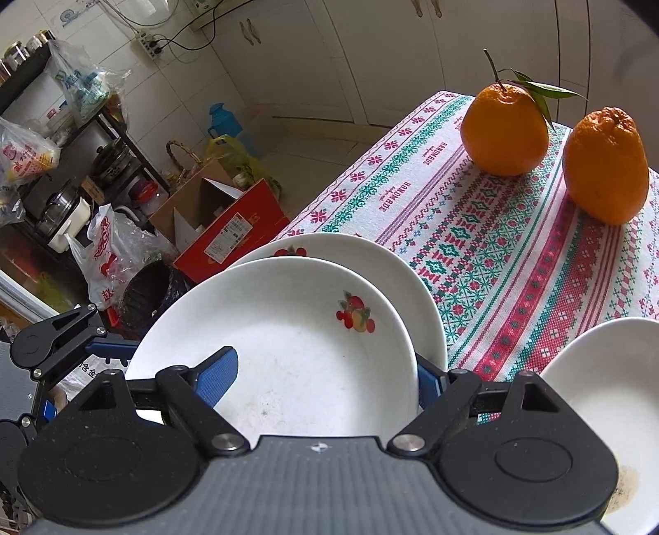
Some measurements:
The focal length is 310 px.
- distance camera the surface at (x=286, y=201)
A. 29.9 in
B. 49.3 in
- B
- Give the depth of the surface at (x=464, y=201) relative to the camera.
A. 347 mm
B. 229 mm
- B
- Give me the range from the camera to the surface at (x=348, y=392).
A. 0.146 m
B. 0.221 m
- A
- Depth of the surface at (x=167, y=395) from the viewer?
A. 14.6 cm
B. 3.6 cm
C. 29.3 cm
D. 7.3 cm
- D
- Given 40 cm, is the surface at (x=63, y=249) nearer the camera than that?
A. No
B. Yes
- A
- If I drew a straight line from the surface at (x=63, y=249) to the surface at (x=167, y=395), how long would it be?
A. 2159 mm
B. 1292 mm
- B
